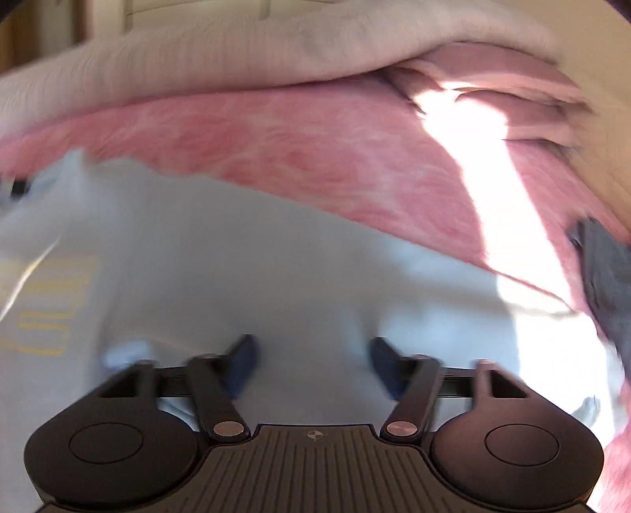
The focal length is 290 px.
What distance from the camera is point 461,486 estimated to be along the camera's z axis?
3.7 cm

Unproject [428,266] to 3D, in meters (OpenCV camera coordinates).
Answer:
(0.077, -0.006, 0.192)

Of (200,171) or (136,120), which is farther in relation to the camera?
(136,120)

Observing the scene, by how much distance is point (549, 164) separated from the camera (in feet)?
1.371

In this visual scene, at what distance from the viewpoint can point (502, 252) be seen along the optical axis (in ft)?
0.715

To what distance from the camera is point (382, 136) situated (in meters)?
0.325

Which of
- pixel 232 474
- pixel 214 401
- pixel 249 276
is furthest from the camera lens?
pixel 249 276

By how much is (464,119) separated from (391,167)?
0.944 feet

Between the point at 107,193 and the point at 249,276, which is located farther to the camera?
the point at 107,193

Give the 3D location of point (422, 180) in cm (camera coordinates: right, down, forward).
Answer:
(10.7, -9.7, 27.2)

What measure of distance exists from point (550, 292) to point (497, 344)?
105 millimetres

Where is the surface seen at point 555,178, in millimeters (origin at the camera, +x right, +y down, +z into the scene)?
(431, -176, 377)

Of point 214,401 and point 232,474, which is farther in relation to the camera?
point 214,401

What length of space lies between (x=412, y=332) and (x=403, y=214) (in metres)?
0.117

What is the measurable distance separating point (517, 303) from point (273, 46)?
1.559ft

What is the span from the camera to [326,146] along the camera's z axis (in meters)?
0.286

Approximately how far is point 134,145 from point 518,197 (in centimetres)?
46.4

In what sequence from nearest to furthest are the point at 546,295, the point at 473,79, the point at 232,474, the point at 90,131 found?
1. the point at 232,474
2. the point at 546,295
3. the point at 90,131
4. the point at 473,79

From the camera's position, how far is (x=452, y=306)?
175mm

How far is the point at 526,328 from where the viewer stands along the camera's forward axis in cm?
17.0

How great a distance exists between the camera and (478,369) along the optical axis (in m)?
0.081

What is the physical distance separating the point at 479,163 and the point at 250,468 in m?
0.415

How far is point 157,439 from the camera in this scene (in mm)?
48
